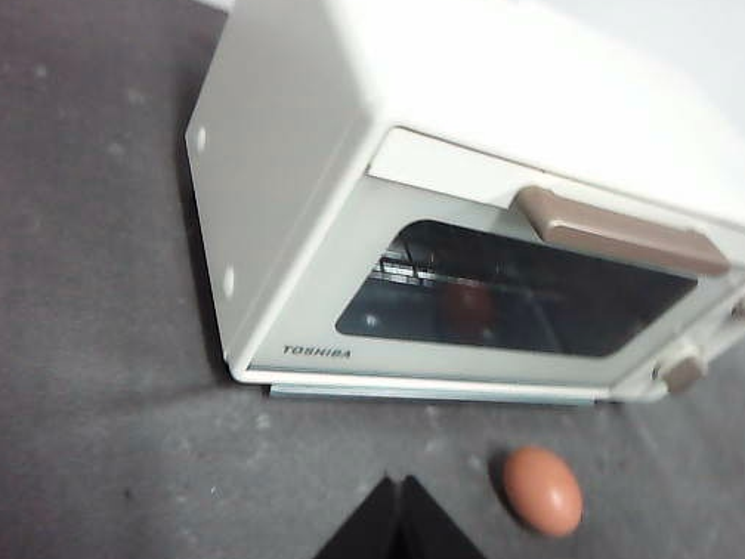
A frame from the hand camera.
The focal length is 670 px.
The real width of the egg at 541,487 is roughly 4.6 centimetres.
